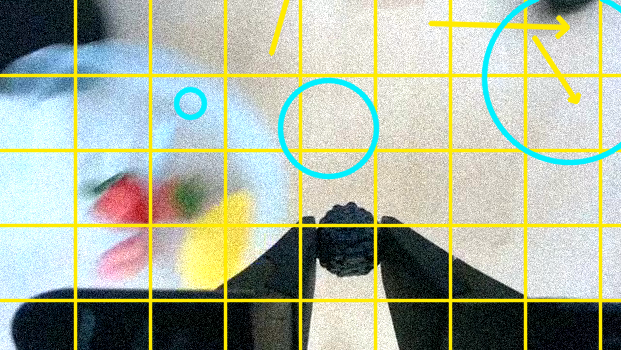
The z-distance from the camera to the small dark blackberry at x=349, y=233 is 95 mm.
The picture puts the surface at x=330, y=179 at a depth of 179 mm.
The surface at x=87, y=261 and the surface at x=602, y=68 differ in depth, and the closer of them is the surface at x=602, y=68.
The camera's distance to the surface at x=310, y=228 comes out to 94 mm.
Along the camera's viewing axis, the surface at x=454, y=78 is 155 mm out.
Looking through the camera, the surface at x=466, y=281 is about 63 mm away.
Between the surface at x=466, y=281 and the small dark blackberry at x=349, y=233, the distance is 38 mm.
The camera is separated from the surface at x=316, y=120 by 177 mm.
